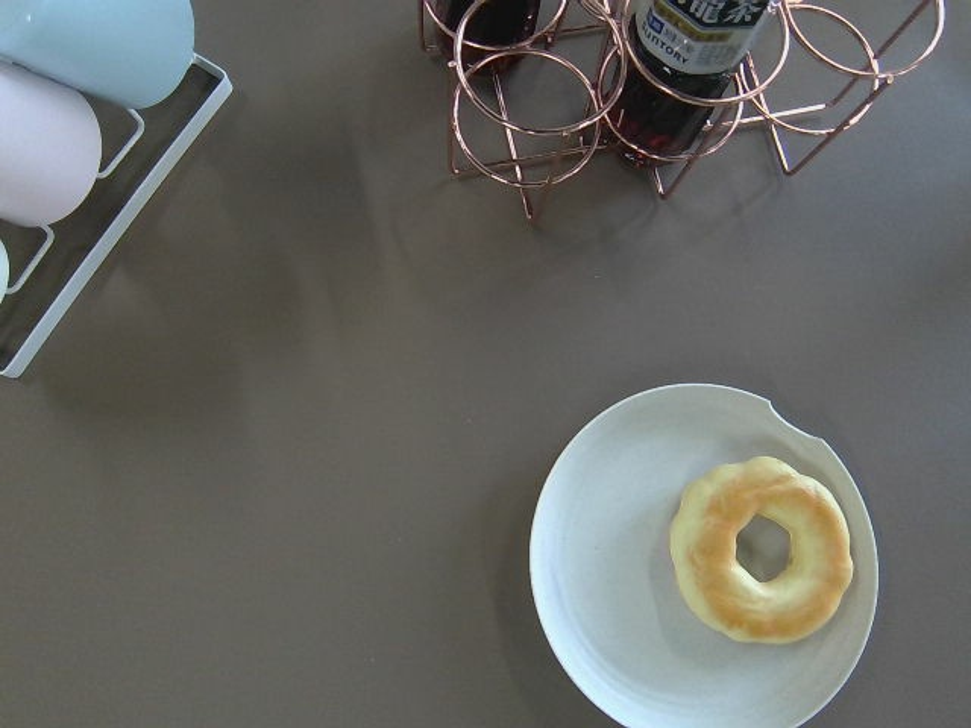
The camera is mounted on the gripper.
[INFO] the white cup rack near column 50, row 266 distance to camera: 42.2 centimeters
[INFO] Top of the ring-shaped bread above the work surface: 3.1 centimeters
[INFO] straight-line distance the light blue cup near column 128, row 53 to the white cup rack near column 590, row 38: 29.2 centimeters
